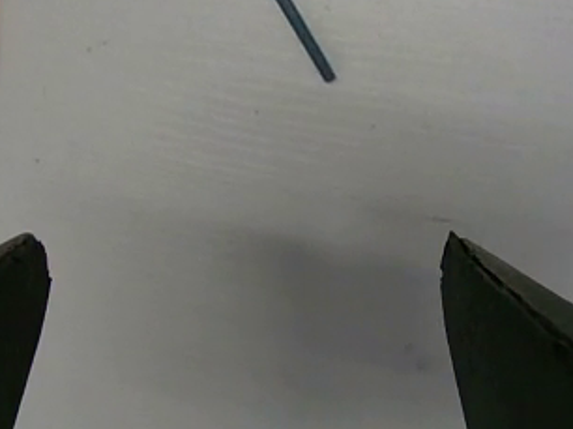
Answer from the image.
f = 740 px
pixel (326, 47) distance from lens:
25.0 cm
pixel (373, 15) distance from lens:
24.5 cm
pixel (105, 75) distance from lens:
26.3 cm
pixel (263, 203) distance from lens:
26.9 cm
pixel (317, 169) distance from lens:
26.3 cm
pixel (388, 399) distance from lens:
28.5 cm
